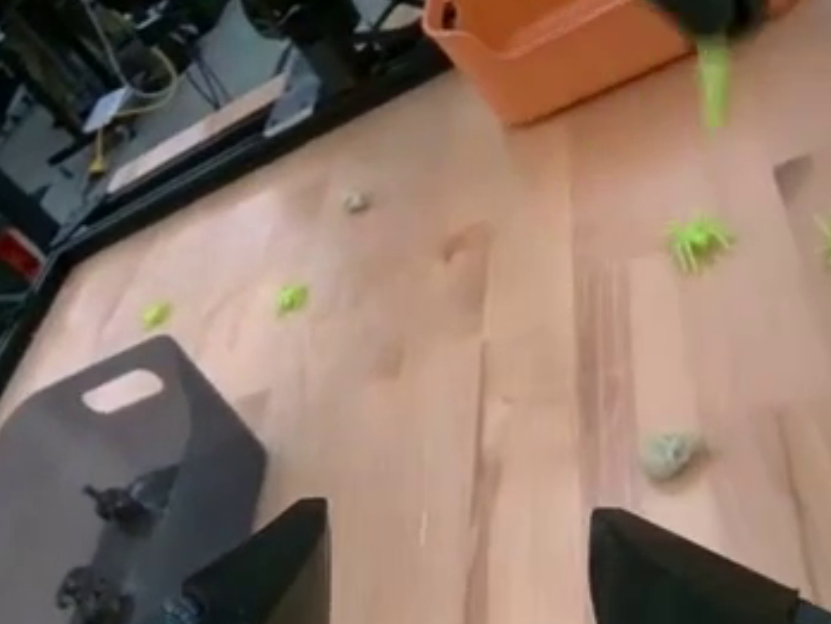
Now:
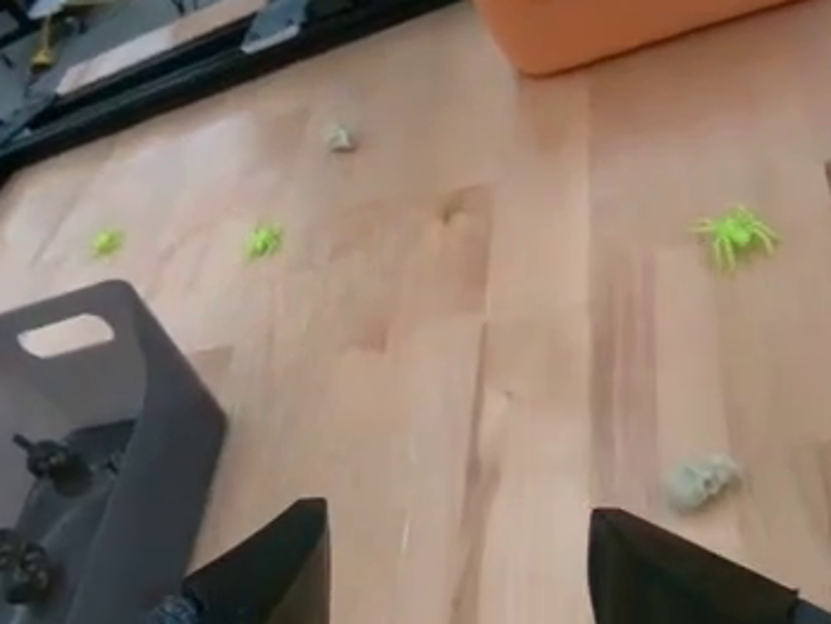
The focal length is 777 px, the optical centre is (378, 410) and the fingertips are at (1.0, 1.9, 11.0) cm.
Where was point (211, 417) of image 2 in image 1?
[252, 452]
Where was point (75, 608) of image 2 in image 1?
out of view
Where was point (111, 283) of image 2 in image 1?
[158, 338]
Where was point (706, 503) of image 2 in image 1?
[679, 471]
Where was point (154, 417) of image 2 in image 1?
[198, 454]
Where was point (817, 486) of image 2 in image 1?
[776, 447]
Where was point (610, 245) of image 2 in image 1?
[589, 261]
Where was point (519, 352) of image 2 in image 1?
[514, 364]
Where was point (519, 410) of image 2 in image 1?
[516, 412]
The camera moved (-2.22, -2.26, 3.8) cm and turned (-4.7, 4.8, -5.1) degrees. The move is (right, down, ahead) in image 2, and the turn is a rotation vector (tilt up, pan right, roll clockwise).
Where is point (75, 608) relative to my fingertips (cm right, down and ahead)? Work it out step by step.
In image 1: out of view, so can't triangulate
Depth: about 26.5 cm
Right of the camera = (x - centre x) * depth / focal length = (75 - 378) * 26.5 / 777 = -10.3 cm
Down from the camera = (y - centre y) * depth / focal length = (608 - 410) * 26.5 / 777 = 6.8 cm
From the fingertips = (right, down, depth) - fingertips = (-10.3, 6.8, 26.5) - (1.0, 1.9, 11.0) = (-11.3, 4.9, 15.5) cm
If I closed now, would that point be between the fingertips? no
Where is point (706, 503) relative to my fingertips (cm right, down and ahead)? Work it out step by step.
In image 1: (679, 471)
Lens distortion: small
With the camera's turn undone = (679, 471) rotated by (4.7, -4.8, 5.1) degrees = (602, 429)
Shift in x = 602 - 706 = -104 px
Pixels from centre = 602 - 378 = 224 px
Depth = (focal length * move right - pixels from centre * move ahead) / shift = (777 * (-2.22) - 224 * 3.8) / (-104) = (-1724.94 - 851.2) / (-104) = -2576.14 / (-104) = 24.8 cm
Right of the camera = (x - centre x) * depth / focal length = (706 - 378) * 24.8 / 777 = 10.5 cm
Down from the camera = (y - centre y) * depth / focal length = (503 - 410) * 24.8 / 777 = 3.0 cm
From the fingertips = (right, down, depth) - fingertips = (10.5, 3.0, 24.8) - (1.0, 1.9, 11.0) = (9.5, 1.1, 13.8) cm
If I closed now, would that point be between the fingertips? no
